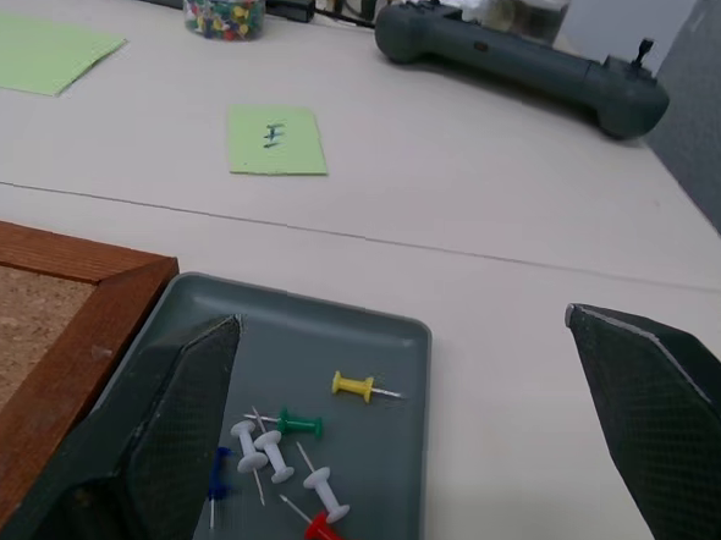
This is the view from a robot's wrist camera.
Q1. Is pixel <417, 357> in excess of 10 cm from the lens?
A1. yes

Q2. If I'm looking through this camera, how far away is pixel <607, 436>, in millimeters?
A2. 85 mm

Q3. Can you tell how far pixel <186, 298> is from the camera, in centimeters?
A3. 19.1 cm

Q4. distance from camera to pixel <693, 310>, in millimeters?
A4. 258 mm

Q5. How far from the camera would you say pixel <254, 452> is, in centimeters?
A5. 15.7 cm

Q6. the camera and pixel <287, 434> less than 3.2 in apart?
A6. no

